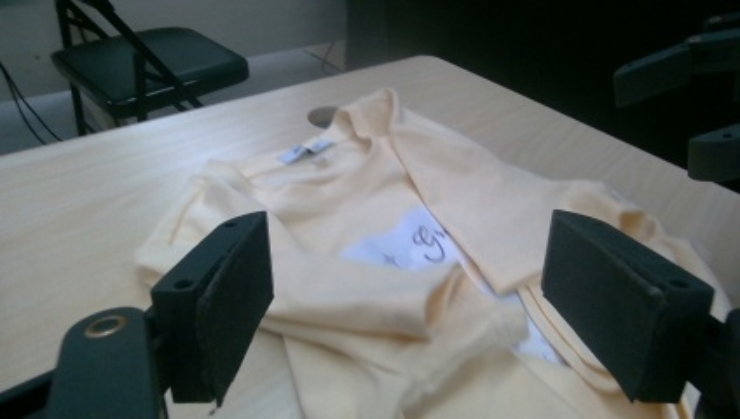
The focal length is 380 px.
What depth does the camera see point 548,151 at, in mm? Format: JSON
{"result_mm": 385}
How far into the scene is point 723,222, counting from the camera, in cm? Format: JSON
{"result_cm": 32.6}
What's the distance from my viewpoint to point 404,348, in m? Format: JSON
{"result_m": 0.173}
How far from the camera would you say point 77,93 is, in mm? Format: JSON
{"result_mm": 1059}
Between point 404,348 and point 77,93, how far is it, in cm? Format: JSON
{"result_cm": 128.1}
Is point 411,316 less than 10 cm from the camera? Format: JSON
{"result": false}
